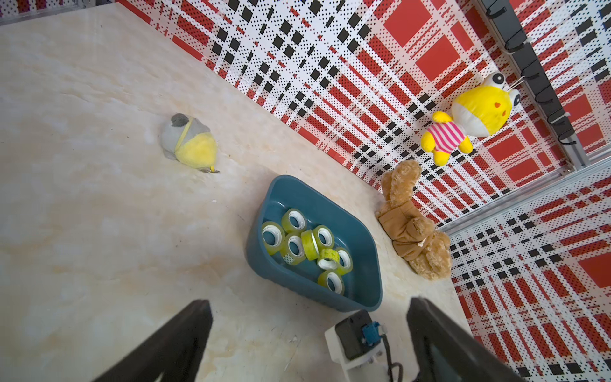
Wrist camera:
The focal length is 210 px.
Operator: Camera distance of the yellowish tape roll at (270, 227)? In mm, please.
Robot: 358 millimeters
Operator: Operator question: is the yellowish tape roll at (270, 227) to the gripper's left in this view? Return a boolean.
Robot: true
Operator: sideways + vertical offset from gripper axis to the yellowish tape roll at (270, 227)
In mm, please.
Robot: 63 millimeters to the left, then 128 millimeters down
